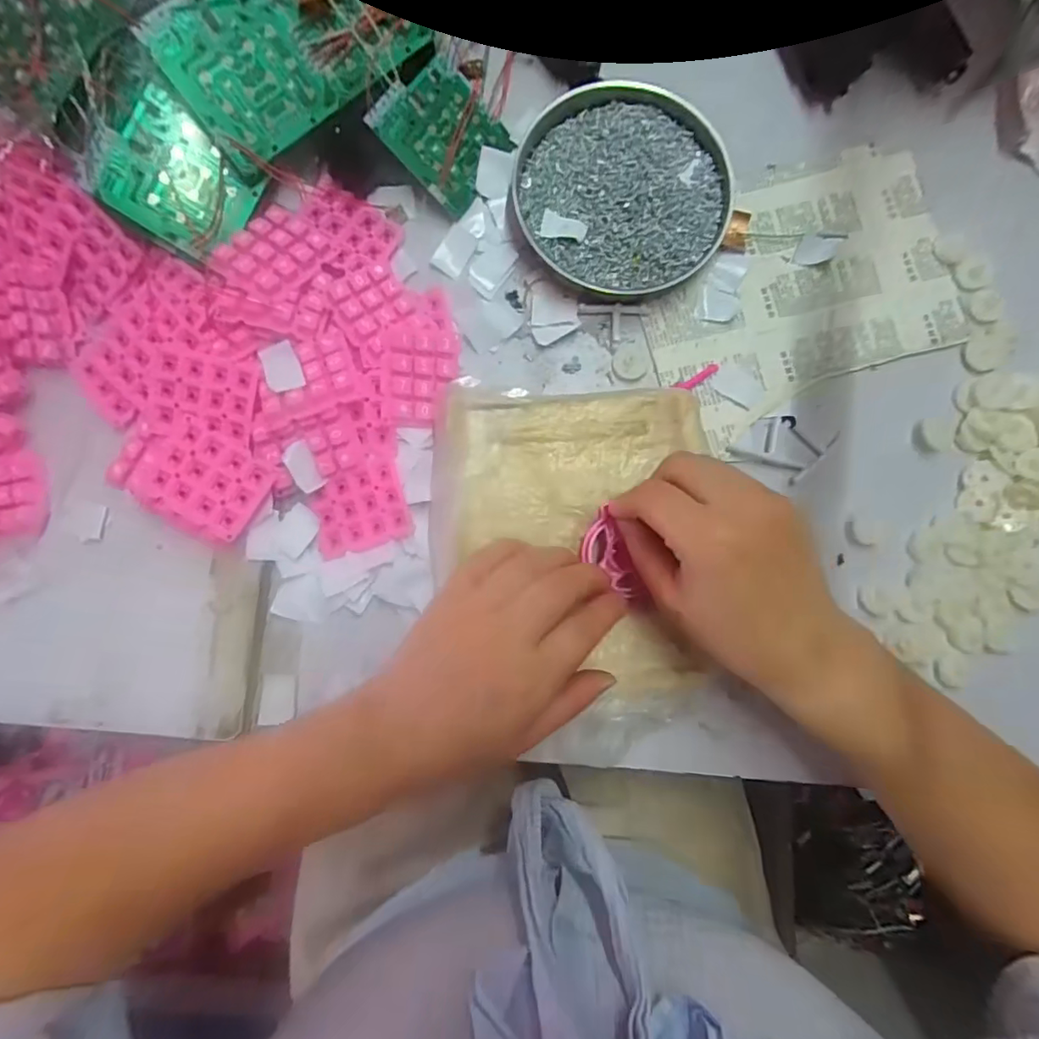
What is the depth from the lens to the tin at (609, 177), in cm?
35.6
